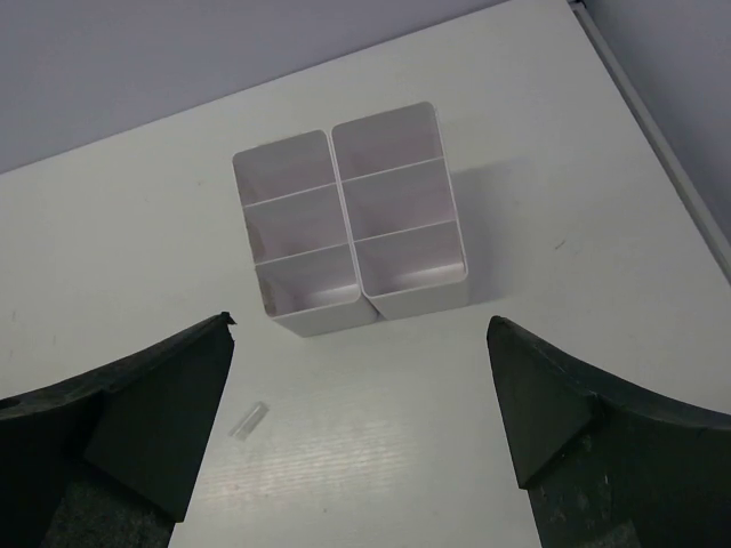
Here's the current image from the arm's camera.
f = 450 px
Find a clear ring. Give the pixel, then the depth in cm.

I can't see the clear ring here.

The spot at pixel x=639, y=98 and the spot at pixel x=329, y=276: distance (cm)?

40.2 cm

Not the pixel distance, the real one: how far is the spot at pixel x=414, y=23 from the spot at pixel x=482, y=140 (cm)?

21.9 cm

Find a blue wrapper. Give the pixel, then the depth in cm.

The camera can't see the blue wrapper from here.

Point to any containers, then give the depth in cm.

x=423, y=296, 40.4 cm

